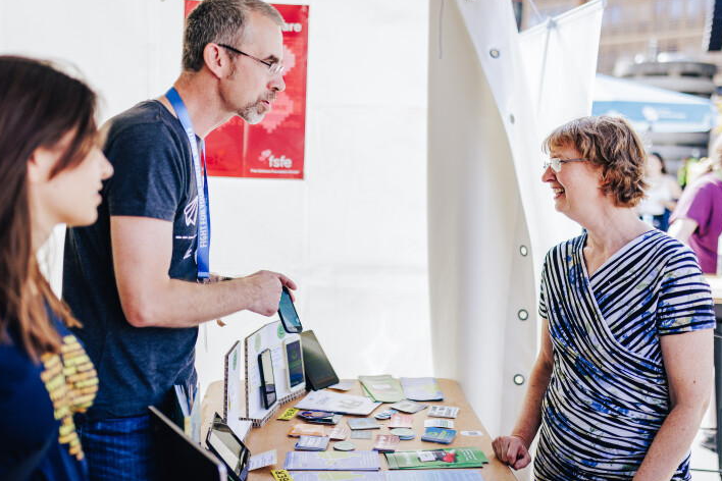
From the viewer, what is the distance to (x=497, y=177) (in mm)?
2010

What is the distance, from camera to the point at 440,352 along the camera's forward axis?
2172 millimetres

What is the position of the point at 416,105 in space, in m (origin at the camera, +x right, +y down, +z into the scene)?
(0.21, -0.51, 2.28)

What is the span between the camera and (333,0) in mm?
2186

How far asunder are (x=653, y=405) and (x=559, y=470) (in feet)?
0.94

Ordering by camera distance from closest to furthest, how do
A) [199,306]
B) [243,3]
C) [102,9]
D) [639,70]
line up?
[199,306]
[243,3]
[102,9]
[639,70]

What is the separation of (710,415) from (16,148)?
154 inches

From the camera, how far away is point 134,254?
3.62ft

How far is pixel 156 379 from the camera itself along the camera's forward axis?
123cm

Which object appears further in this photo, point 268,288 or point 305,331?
point 305,331

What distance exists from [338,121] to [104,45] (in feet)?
2.81

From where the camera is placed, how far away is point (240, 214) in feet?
7.45

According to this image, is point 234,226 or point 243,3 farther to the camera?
point 234,226

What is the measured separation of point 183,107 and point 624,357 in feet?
3.67

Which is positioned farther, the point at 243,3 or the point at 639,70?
the point at 639,70

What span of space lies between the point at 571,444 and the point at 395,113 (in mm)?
1329

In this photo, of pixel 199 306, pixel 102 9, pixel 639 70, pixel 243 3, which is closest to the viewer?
pixel 199 306

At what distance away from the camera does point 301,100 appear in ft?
7.33

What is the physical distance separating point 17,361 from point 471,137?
1580 mm

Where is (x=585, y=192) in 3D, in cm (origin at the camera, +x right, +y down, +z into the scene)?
(55, -12, 148)

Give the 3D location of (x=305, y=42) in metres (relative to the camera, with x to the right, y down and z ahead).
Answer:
(-0.20, -0.72, 2.20)

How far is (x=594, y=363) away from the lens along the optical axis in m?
1.40

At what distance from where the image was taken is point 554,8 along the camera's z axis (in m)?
56.3
